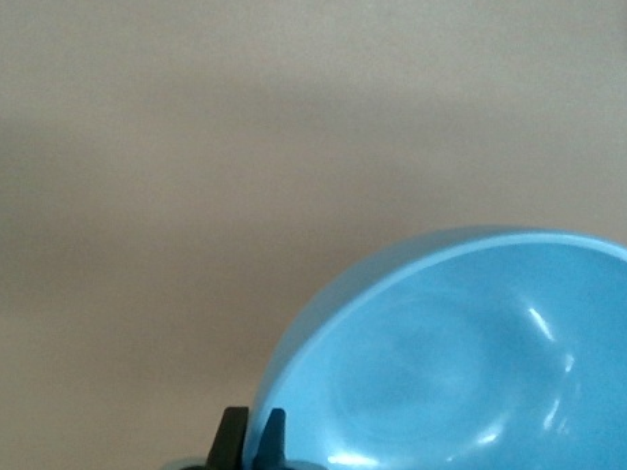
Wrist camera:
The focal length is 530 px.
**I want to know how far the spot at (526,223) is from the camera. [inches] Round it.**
Around 22 inches

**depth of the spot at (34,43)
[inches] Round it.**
Around 13 inches

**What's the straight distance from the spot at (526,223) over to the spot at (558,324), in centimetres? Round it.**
Around 42 centimetres

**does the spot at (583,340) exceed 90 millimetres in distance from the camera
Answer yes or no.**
Yes

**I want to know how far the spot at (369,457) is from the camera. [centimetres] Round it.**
Around 19 centimetres

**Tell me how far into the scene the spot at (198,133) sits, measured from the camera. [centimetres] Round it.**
Around 40 centimetres

